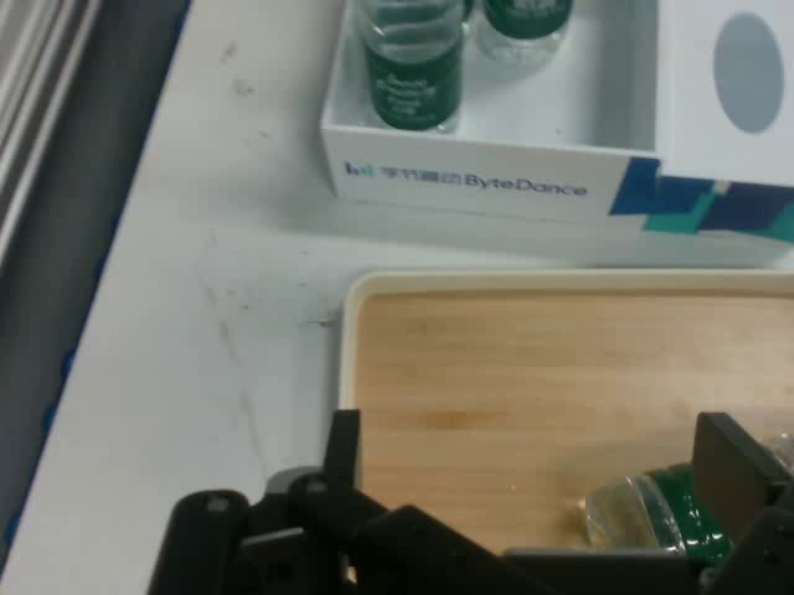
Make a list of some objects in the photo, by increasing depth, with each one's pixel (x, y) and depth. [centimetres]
- green labeled water bottle: [660, 508], 35.3 cm
- green labeled water bottle: [413, 48], 42.3 cm
- wooden tray: [491, 404], 45.0 cm
- green labeled water bottle: [526, 35], 51.0 cm

